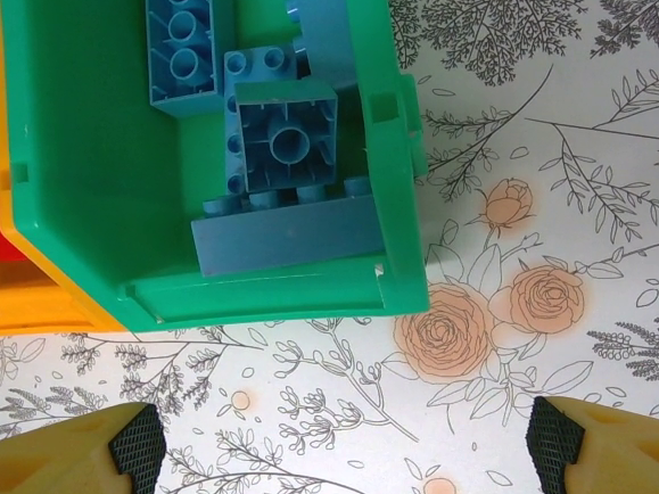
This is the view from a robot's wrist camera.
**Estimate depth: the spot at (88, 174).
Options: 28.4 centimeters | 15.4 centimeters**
15.4 centimeters

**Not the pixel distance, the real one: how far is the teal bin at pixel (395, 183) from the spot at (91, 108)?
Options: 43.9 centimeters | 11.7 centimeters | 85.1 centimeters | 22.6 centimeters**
11.7 centimeters

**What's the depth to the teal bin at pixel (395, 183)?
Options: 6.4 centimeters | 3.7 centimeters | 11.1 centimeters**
11.1 centimeters

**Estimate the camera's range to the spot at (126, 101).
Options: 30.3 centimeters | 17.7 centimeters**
17.7 centimeters

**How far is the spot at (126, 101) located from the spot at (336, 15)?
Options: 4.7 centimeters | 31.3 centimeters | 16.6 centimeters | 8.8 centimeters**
8.8 centimeters

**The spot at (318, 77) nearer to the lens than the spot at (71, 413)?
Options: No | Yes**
Yes

